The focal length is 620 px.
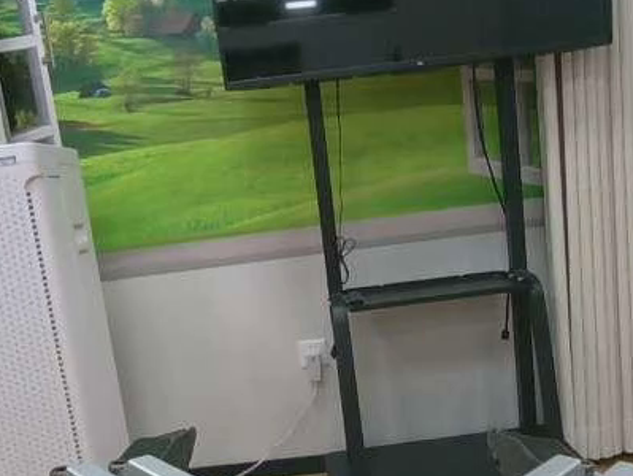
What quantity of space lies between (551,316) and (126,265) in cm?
126.6

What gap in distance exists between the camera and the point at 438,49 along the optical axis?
61.91 inches

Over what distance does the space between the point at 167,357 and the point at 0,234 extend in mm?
716

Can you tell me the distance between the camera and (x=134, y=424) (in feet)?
6.305

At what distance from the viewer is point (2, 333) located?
1354 millimetres

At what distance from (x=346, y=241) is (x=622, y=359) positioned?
33.79 inches

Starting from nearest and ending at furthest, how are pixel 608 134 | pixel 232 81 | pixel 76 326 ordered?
1. pixel 76 326
2. pixel 232 81
3. pixel 608 134

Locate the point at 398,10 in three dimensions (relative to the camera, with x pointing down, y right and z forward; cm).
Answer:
(-54.7, 19.9, 156.0)

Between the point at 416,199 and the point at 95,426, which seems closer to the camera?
the point at 95,426

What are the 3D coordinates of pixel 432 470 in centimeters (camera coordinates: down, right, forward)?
(65.0, 32.4, 168.6)

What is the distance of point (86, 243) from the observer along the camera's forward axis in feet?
5.123

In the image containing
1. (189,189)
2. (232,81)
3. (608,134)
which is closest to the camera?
(232,81)

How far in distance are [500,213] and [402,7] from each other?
26.09 inches

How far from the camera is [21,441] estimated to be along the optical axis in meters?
1.375

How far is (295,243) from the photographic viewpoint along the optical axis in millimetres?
1868

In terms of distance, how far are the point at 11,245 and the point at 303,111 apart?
87.8cm

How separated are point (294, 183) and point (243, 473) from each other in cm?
91.7

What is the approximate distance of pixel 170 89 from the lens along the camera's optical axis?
72.04 inches

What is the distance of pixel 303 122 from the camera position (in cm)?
183.6

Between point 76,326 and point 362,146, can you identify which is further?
point 362,146

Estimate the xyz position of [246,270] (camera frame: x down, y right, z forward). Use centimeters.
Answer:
(10.0, -21.1, 187.6)

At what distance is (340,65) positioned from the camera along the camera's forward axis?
61.75 inches
